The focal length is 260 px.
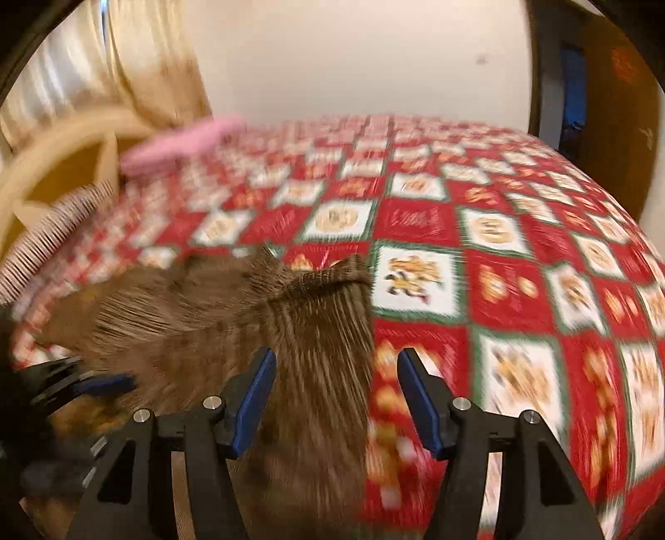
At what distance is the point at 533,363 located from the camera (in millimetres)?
146

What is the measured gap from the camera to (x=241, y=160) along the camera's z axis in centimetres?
64.3

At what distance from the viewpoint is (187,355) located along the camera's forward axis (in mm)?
195

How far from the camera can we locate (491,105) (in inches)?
48.80

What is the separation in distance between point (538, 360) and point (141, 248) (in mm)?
578

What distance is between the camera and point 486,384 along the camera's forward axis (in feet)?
0.477

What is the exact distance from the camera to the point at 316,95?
1.403 meters

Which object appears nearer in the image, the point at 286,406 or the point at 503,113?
the point at 286,406

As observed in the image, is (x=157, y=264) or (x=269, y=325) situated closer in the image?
(x=269, y=325)

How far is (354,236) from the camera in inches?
11.19

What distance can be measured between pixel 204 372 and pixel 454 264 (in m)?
0.246

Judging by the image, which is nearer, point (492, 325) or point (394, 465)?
point (394, 465)

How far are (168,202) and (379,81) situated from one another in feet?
5.209

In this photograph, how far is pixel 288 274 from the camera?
248mm

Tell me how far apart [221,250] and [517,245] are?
1.202 ft

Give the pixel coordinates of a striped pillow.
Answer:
[54, 233]

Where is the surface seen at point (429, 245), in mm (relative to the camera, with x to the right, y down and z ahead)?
(100, -43, 256)

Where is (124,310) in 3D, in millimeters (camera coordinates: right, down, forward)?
(-260, 31, 237)
